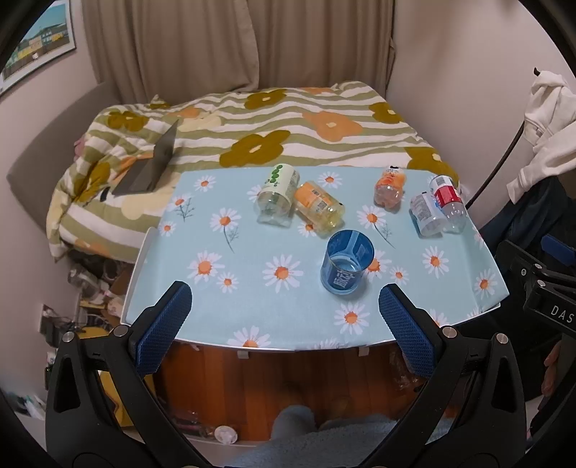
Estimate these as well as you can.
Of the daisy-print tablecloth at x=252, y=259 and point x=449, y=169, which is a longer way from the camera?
point x=449, y=169
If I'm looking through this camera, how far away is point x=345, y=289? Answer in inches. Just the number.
12.2
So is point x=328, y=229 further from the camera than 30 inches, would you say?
no
